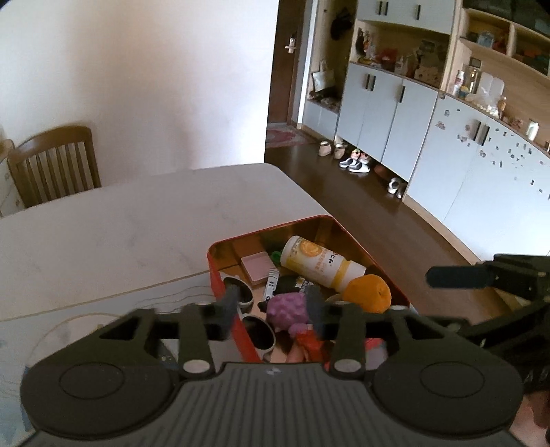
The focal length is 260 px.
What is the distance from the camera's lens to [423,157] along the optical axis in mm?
1621

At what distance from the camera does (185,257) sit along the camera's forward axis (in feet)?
1.166

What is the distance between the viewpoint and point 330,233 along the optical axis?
36.2cm

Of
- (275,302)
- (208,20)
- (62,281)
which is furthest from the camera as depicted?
(208,20)

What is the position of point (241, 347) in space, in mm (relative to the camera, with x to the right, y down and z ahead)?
(-32, 122, 247)

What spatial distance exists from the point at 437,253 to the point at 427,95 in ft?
3.689

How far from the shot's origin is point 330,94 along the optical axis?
2.563 meters

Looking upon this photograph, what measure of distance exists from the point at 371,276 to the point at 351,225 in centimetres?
147.1

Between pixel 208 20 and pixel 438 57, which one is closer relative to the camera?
pixel 208 20

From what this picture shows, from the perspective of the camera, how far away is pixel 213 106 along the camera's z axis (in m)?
1.055

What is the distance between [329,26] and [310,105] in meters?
0.995

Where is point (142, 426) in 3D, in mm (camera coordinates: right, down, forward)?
(-26, 40, 36)

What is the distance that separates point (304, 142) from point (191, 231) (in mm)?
2451

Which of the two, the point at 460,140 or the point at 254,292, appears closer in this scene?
the point at 254,292

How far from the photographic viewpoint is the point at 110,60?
2.292ft

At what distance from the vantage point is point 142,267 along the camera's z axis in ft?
1.084

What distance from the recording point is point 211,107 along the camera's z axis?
1.054 m

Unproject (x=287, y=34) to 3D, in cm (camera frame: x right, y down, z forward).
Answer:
(16.8, -213.7, 222.5)

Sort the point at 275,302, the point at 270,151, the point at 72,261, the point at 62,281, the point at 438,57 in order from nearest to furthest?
1. the point at 275,302
2. the point at 62,281
3. the point at 72,261
4. the point at 438,57
5. the point at 270,151

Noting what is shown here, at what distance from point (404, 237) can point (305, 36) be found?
2304 millimetres

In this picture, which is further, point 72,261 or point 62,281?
point 72,261

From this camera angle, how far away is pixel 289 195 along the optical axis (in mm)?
499

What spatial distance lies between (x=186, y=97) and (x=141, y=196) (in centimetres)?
73.4
